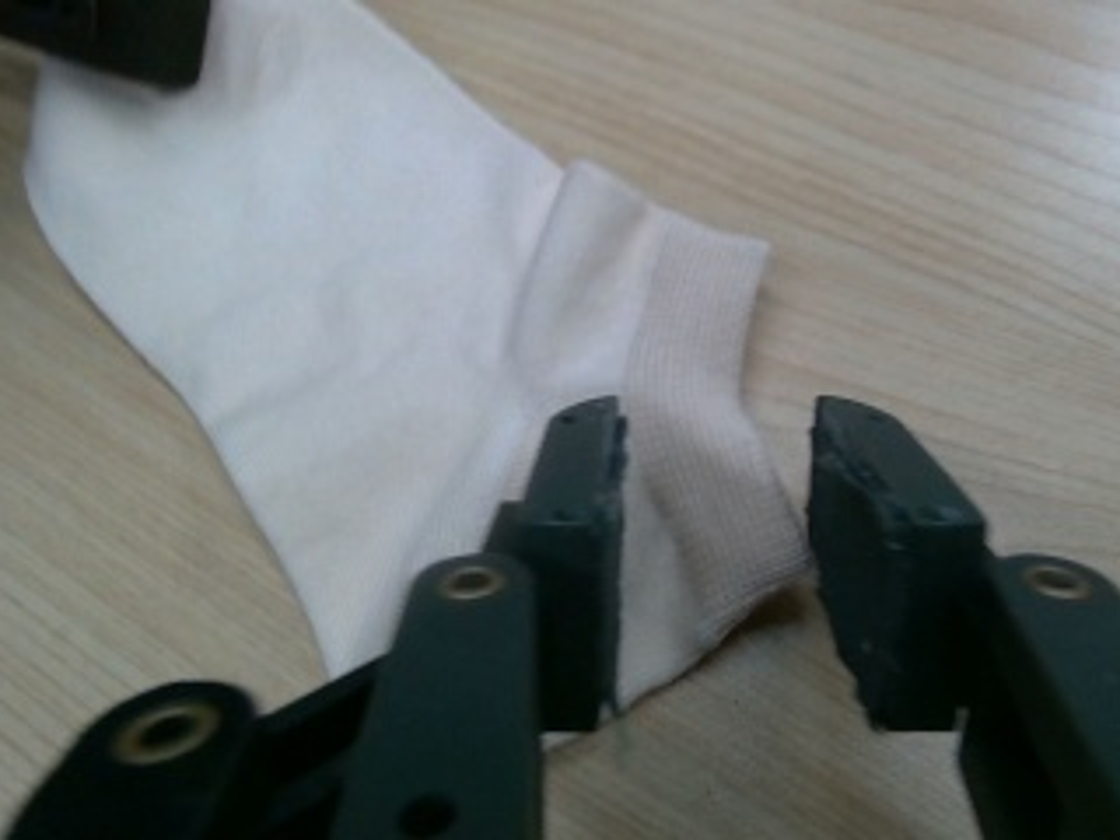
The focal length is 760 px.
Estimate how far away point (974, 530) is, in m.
0.07
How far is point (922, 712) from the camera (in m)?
0.07
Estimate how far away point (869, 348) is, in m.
0.13
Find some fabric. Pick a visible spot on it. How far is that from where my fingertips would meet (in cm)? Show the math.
Where the fingertips would meet: at (716, 463), depth ≈ 11.2 cm
Fabric: at (383, 288), depth ≈ 13.3 cm
Ahead = object depth - fingertip depth = 13.3 - 11.2 = 2.1 cm
Right of the fingertips ≈ -5.7 cm
Down from the fingertips ≈ -2.9 cm
Total distance = sqrt(ahead^2 + right^2 + down^2) = sqrt(2.1^2 + (-5.7)^2 + (-2.9)^2) = 6.7 cm
